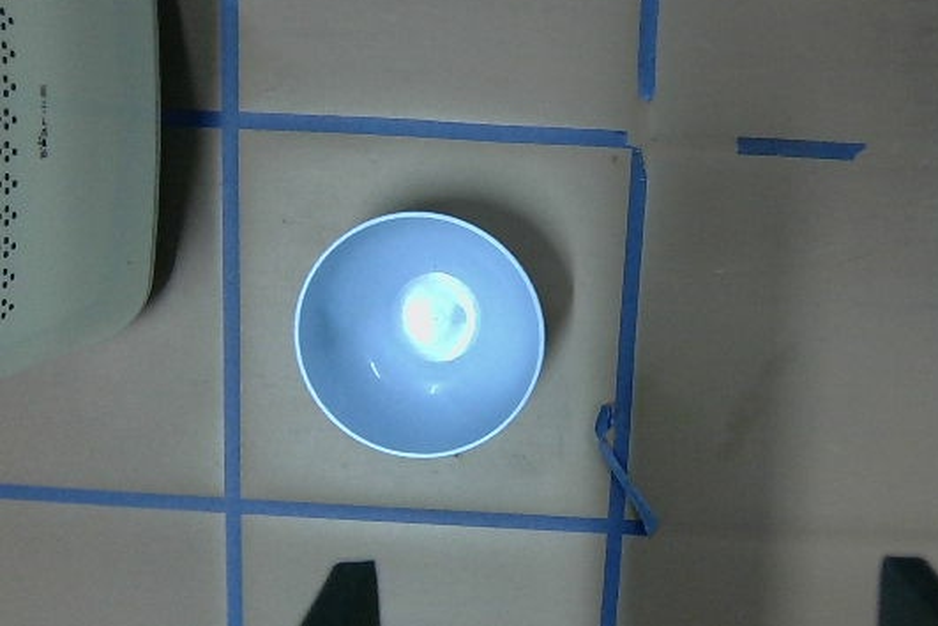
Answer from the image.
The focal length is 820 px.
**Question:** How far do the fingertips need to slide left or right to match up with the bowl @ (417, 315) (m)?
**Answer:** The TCP must translate sideways to align with the bowl @ (417, 315), by 0.103 m left.

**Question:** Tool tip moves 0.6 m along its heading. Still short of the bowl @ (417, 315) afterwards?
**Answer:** No

